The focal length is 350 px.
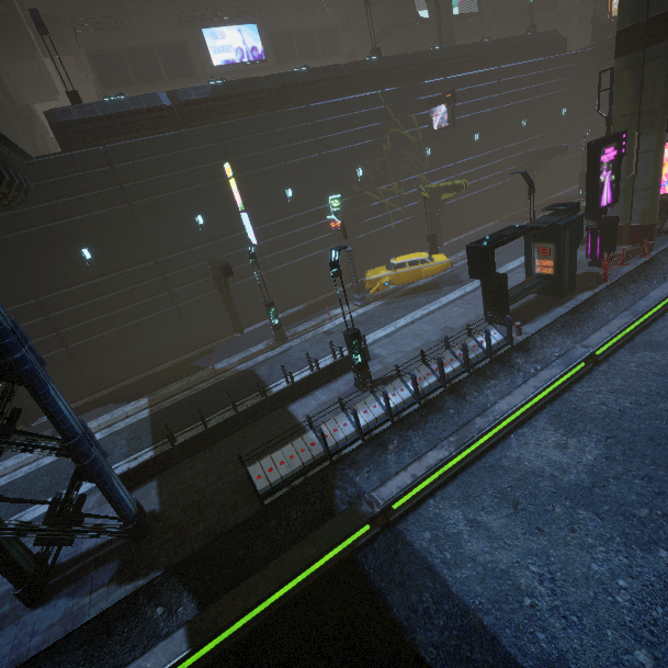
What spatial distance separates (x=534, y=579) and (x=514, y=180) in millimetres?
34045

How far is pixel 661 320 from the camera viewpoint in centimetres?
1474

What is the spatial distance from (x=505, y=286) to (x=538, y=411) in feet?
17.3

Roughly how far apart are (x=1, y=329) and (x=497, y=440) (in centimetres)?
1315

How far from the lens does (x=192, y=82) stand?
31.0 meters

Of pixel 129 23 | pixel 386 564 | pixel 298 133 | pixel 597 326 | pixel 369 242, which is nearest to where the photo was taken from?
pixel 386 564

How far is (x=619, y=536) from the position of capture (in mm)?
8068

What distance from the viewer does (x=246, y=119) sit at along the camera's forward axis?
2028 centimetres

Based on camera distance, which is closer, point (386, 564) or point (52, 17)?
point (386, 564)

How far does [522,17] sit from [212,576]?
6071 cm

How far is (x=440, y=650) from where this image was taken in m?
7.04

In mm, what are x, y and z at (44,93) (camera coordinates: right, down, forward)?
(-33259, -27580, 39375)

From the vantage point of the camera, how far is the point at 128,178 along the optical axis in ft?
59.8

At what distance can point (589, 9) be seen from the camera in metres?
48.6

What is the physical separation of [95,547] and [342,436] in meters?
7.77

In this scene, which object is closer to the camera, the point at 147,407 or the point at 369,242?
the point at 147,407

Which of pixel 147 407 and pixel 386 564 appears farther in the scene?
pixel 147 407

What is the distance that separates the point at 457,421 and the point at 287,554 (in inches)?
268

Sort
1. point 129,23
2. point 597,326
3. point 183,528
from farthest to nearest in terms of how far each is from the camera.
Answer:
point 129,23
point 597,326
point 183,528

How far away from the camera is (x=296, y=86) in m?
21.9

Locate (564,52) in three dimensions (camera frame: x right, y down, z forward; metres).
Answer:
(21.22, -26.02, 32.47)

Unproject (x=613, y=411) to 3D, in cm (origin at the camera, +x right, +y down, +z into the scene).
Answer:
(877, 244, 1120)

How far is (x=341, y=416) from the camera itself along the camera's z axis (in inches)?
453
